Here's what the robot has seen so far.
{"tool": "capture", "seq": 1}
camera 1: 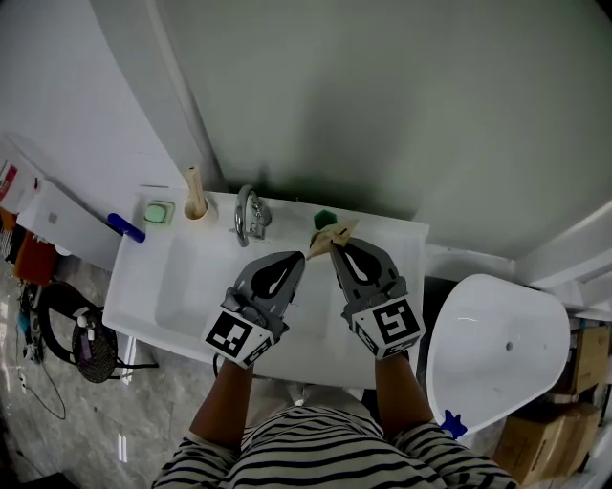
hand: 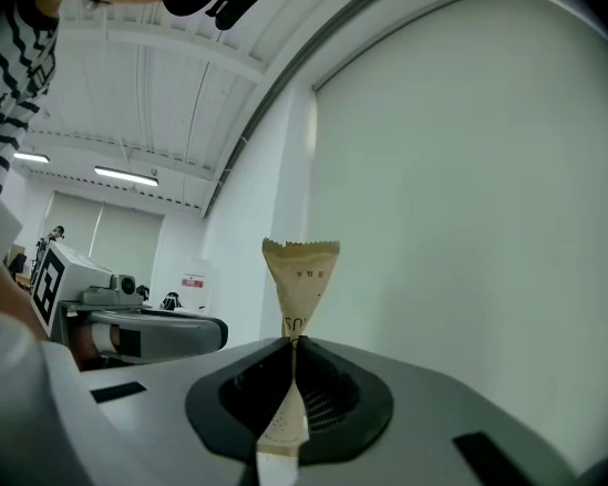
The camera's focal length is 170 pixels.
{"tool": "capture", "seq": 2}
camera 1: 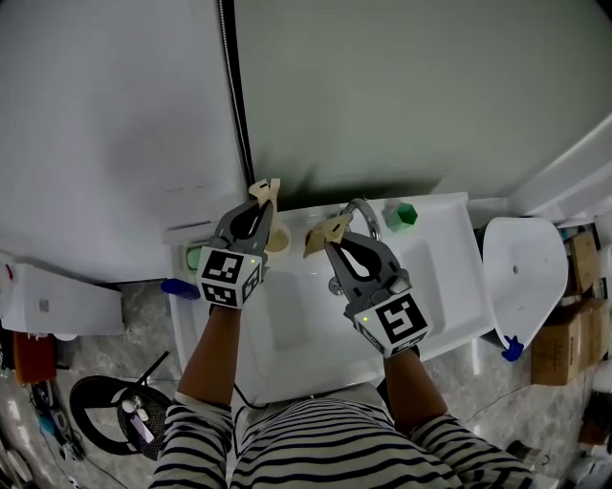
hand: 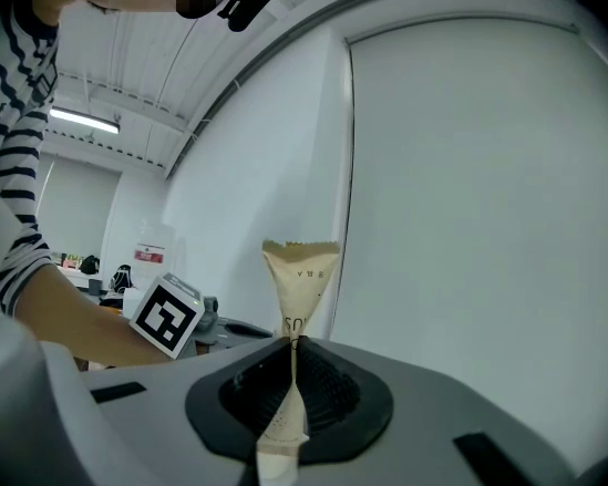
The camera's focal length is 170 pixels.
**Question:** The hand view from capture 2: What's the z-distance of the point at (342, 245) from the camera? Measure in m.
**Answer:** 0.442 metres

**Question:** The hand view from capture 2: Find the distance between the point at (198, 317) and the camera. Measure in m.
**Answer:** 0.148 metres

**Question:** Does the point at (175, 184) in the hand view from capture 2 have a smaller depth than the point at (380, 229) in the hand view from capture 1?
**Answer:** no

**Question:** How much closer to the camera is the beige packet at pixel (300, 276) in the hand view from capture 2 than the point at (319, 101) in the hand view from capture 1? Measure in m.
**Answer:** 0.833 metres

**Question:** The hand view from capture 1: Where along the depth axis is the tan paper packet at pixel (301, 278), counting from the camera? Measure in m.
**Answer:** 0.105 metres

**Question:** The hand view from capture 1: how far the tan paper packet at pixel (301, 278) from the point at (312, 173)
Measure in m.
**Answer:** 0.768 metres

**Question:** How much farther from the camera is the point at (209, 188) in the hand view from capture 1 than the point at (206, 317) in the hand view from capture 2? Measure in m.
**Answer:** 2.393 metres

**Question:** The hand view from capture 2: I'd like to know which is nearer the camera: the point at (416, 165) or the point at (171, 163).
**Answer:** the point at (416, 165)

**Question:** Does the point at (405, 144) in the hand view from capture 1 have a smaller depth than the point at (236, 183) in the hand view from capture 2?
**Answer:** yes

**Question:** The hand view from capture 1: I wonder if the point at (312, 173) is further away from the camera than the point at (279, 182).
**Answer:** yes

